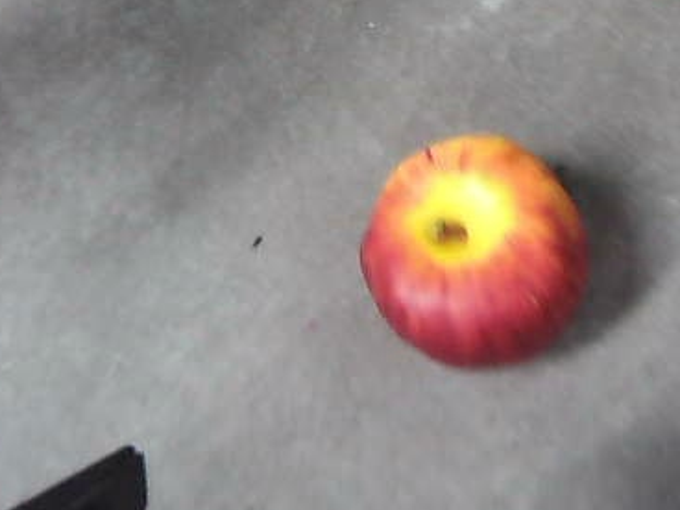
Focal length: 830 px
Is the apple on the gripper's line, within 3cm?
Yes
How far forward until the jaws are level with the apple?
Approx. 12.7cm.
